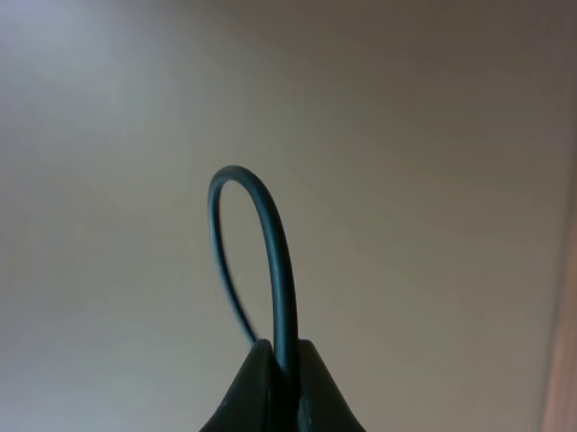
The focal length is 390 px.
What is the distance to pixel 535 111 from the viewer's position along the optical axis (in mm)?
425

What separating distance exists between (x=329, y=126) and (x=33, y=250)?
41.0 cm

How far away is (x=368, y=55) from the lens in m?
0.43

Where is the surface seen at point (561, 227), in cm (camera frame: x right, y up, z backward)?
(30.8, -1.3, -43.7)

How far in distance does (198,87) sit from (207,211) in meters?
0.14

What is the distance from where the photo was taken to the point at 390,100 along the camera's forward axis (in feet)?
1.42

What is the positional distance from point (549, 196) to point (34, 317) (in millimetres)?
655

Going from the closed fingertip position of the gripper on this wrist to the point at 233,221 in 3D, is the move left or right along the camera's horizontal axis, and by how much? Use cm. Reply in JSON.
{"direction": "left", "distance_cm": 6.4}

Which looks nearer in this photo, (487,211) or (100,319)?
(487,211)

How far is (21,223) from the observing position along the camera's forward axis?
49.7 cm

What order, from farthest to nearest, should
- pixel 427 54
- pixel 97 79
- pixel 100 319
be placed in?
pixel 100 319, pixel 97 79, pixel 427 54

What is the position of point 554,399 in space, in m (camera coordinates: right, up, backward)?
(0.303, -0.209, -0.442)

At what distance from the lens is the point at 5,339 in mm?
519

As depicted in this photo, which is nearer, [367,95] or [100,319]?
[367,95]

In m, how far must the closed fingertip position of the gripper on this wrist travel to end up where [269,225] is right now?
0.03

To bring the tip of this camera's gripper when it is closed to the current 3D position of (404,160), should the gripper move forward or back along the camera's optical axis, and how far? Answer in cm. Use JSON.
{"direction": "forward", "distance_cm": 34.5}

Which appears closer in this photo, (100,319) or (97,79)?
(97,79)

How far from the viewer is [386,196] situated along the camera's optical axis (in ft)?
1.46

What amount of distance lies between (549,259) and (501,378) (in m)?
0.15

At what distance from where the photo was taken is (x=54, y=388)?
1.698 feet

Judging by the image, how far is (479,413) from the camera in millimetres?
473

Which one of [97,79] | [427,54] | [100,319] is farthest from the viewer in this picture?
[100,319]

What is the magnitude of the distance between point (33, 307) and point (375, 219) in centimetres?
45.9

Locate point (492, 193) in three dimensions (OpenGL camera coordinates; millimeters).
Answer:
(230, 25, -439)

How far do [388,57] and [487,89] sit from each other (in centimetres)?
11.3

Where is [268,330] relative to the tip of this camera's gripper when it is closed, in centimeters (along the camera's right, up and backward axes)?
(-2.4, -10.7, -38.5)

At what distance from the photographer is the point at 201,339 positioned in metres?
0.49
